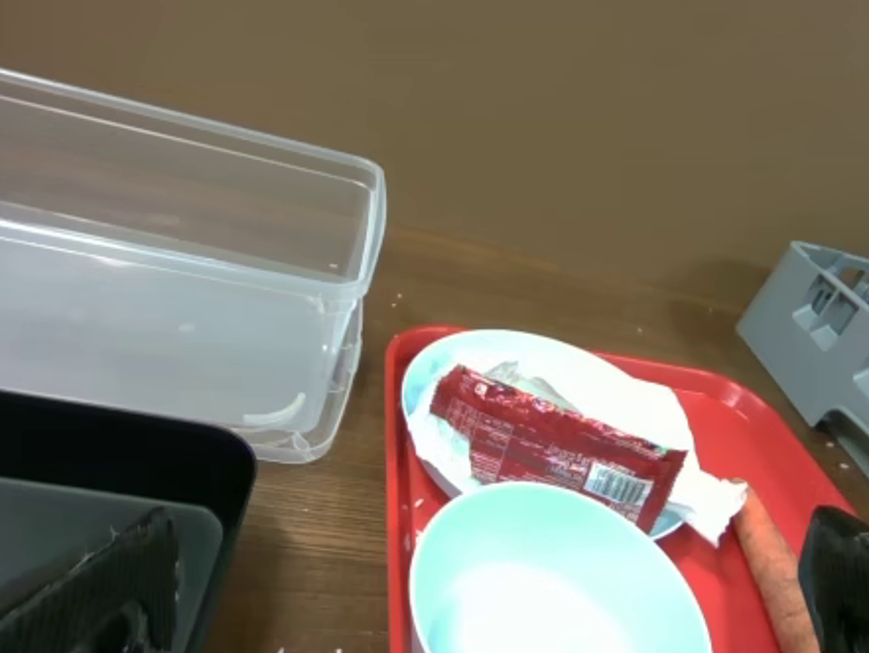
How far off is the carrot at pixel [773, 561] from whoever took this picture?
Approximately 33.2 centimeters
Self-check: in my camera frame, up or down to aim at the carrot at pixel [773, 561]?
Down
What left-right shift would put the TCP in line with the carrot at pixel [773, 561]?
Right 14.5 centimeters
